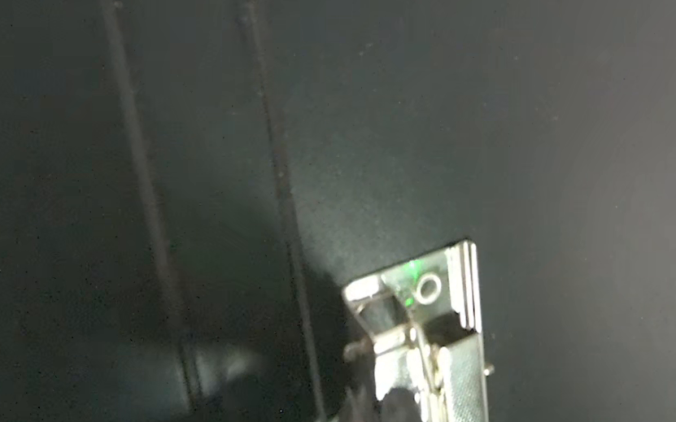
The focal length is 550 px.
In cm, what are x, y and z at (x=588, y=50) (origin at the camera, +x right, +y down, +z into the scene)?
(5.5, -3.3, 11.2)

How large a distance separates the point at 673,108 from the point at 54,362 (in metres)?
0.14

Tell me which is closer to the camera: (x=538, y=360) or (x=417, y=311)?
(x=417, y=311)

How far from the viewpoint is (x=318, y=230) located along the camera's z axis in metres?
0.10

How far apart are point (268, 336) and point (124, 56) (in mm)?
49

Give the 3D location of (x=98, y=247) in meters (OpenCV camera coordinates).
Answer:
(-0.034, 0.004, 0.083)

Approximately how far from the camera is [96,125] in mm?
78

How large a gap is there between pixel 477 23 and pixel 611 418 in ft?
0.36

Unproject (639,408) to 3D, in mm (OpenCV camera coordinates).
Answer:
(85, 51, 157)

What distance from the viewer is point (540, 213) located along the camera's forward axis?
119mm

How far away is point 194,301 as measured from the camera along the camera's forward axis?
9.2 cm

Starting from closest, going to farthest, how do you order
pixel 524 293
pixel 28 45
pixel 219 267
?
pixel 28 45, pixel 219 267, pixel 524 293

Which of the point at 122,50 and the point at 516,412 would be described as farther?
the point at 516,412

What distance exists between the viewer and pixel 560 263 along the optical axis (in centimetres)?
12.6

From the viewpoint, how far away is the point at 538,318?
0.420 ft

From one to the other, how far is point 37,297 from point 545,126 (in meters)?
0.09

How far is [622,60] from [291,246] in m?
0.09

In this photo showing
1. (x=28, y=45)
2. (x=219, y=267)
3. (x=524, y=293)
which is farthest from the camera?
(x=524, y=293)

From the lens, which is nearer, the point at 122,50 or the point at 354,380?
the point at 122,50

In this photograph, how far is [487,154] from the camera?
0.11m

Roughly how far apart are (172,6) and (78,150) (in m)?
0.02

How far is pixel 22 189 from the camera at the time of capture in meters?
0.08

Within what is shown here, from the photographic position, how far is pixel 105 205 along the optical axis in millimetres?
82
